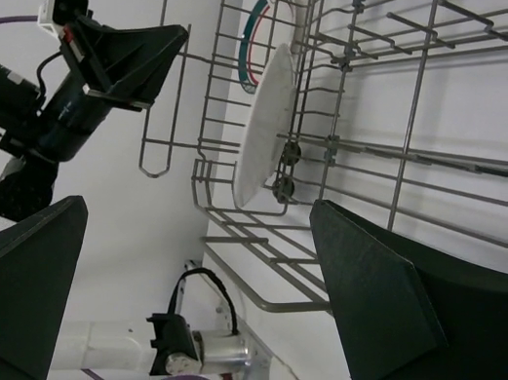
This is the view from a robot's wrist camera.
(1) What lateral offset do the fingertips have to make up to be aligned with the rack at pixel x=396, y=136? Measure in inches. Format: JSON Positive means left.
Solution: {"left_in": -8.3}
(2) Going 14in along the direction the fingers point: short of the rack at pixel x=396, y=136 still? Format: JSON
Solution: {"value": false}
